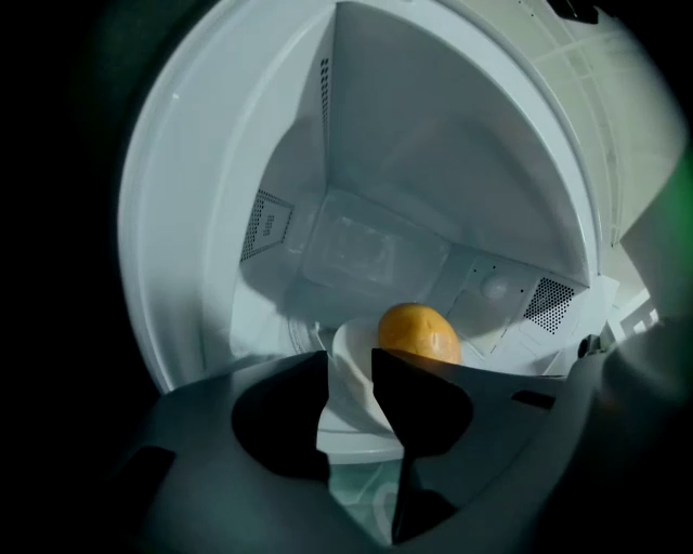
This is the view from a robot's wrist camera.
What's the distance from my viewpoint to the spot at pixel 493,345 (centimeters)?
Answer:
About 17.5 centimeters from the camera.
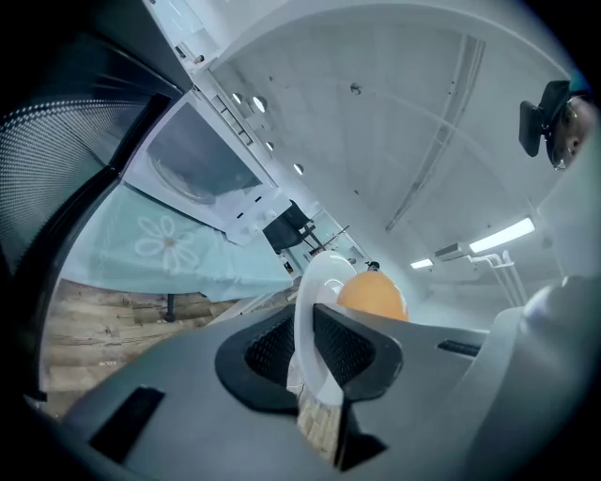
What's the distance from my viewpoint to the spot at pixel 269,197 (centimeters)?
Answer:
About 43.2 centimeters from the camera.
